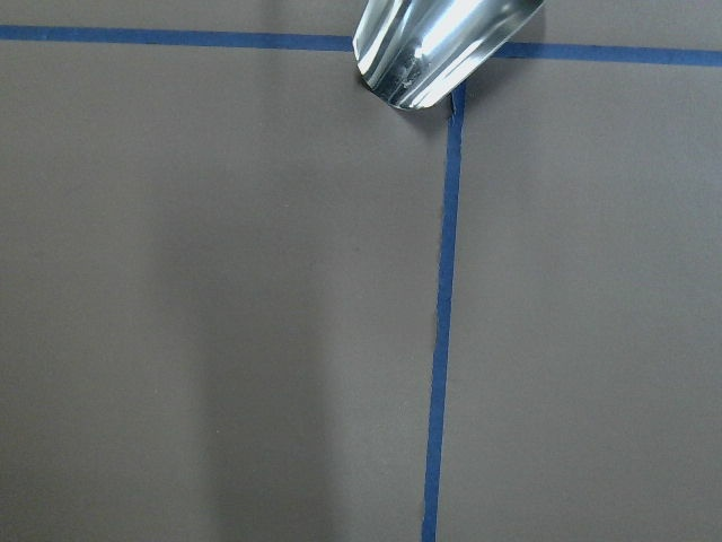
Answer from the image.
Let me know the depth of point (276, 425). In millimetres, please. Roughly is fine.
Answer:
The depth is 371 millimeters.
How far away from the viewer does point (564, 176) sit, in millimetres? Roughly is fine.
Answer:
Roughly 347 millimeters from the viewpoint.
camera to point (155, 155) distance pls
In millimetres, please. Roughly is fine.
Answer:
It's roughly 361 millimeters from the lens.
So how far is point (666, 405) from point (283, 40), in millimetres? Roughly is fine.
Answer:
Estimated: 358 millimeters.
Along the viewing direction, how far away is point (666, 405), in millimetres? Roughly is fine.
Answer:
354 millimeters or so.
